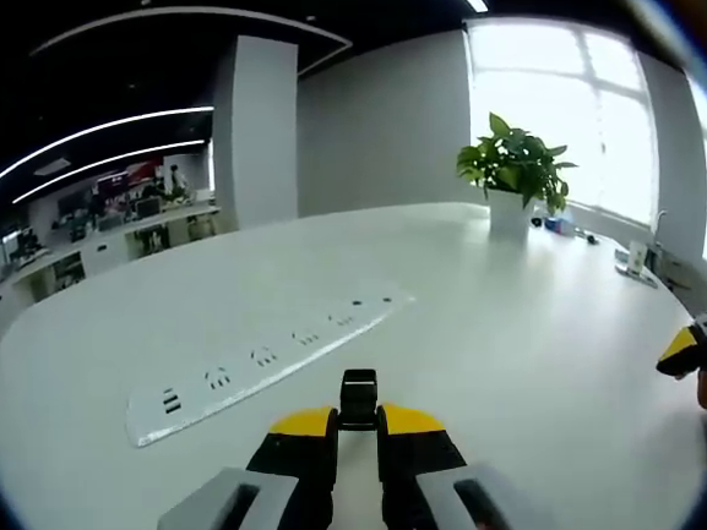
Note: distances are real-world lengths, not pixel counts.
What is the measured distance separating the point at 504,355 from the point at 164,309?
0.38m

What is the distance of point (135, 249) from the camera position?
166.1cm

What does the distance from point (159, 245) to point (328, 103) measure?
3.44m

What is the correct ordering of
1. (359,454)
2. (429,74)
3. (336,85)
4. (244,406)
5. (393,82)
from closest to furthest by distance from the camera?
1. (359,454)
2. (244,406)
3. (429,74)
4. (393,82)
5. (336,85)

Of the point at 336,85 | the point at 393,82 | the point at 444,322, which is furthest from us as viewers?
the point at 336,85

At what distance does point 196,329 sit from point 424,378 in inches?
8.82

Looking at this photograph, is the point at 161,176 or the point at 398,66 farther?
the point at 161,176

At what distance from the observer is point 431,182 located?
2.23 m

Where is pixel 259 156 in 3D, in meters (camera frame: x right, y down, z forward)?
(-0.857, -1.019, 2.134)

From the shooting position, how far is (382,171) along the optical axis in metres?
2.54

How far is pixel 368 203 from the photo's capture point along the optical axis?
2783 millimetres

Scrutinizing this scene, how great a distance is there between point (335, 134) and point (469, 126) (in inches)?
61.98

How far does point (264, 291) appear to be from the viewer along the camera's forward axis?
31.5 centimetres

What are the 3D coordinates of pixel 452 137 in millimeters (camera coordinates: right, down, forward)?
(863, -1133, 1967)

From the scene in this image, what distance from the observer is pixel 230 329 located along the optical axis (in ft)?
0.76

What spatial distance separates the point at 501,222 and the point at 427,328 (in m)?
0.61

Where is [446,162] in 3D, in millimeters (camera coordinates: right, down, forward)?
(819, -925, 2074)

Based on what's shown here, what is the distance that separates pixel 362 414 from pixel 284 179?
253.5cm

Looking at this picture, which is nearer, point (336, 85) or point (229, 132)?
point (229, 132)

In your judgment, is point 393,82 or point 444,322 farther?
point 393,82

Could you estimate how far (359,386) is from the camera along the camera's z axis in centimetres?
13.1

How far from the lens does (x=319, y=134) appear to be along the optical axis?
2957 mm

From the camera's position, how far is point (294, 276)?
1.186 ft
